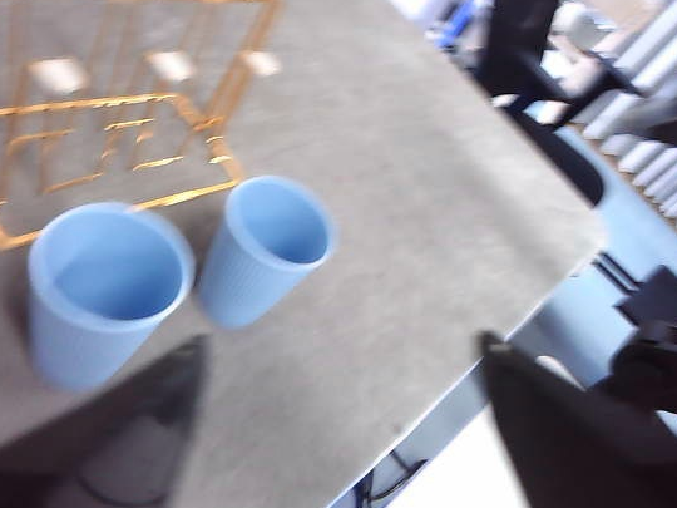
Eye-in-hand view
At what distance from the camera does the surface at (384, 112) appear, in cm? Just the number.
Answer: 78.7
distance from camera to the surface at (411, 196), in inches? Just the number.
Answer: 27.5
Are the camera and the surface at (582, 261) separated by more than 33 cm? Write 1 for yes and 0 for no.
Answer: 1
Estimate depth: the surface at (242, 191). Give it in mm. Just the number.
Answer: 415
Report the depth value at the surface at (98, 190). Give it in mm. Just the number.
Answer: 482
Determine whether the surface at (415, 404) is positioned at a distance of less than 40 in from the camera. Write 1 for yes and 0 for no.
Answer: 1
